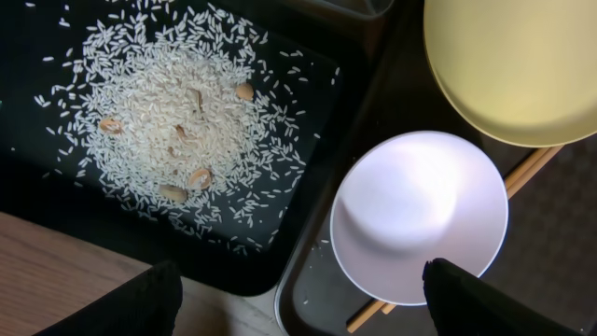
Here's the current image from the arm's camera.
(1) Give me the direct distance from the rice scraps at (x=177, y=121) to the black tray at (x=56, y=202). Give it in inches. No need to be exact. Digits only.
Solution: 4
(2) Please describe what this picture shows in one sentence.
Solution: A robot's gripper is above a table where a dark tray holds scattered white grains and a few small brownish pieces, next to a white bowl, a pale yellow dish and a pair of thin wooden sticks.
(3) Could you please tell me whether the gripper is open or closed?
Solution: The gripper is open.
(4) Between the white bowl at (x=421, y=215) and the spot at pixel (x=184, y=147), what's the distance, in inches? No need to be exact. Digits only.
Solution: 8
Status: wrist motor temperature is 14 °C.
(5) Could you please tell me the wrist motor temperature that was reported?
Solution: The reported wrist motor temperature is 14 °C.
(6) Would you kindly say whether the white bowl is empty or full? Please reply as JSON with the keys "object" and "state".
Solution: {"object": "white bowl", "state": "empty"}
